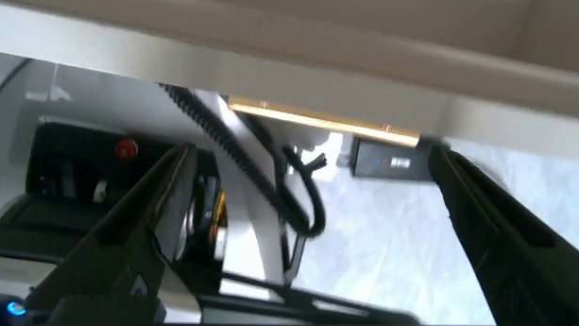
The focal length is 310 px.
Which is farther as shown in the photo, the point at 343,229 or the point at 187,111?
the point at 343,229

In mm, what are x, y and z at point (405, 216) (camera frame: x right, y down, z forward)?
(292, 135, 772)

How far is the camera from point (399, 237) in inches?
31.47

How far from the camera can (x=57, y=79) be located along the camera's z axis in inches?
17.44

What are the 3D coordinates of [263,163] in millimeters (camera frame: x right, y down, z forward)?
(-40, 1, 486)

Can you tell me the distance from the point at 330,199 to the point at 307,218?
226 mm

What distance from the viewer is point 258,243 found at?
0.501 meters

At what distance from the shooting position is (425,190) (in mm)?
739

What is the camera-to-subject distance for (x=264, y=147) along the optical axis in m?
0.483

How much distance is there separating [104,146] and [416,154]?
58.6 centimetres

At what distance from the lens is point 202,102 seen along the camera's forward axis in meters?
0.427

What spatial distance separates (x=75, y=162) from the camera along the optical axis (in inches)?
18.73

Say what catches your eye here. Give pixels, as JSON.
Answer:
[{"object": "brass handle", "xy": [322, 121]}]

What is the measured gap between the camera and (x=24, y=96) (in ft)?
1.471

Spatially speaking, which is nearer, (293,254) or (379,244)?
(293,254)

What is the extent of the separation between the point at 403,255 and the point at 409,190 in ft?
0.658

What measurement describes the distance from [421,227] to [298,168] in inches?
15.01
